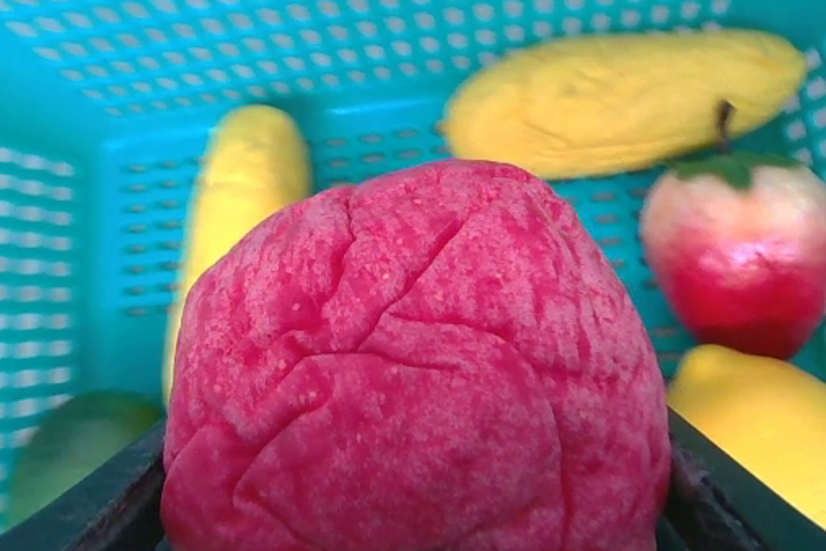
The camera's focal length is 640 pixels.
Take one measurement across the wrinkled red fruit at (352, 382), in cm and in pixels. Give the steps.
Actual span ≈ 5.7 cm
Opposite edges: (175, 382), (662, 382)
Span in pixels = 662 − 175 = 487 px
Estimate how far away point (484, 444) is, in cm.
6.3
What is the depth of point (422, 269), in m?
0.073
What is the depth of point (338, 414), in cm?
6.6
